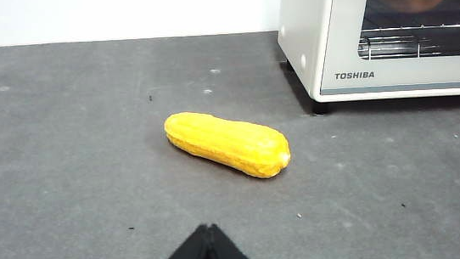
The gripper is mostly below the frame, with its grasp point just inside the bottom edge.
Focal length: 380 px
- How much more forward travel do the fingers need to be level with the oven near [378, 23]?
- 29.4 cm
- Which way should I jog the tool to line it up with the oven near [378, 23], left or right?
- Right
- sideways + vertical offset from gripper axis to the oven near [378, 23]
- Right by 16.5 cm, up by 6.3 cm
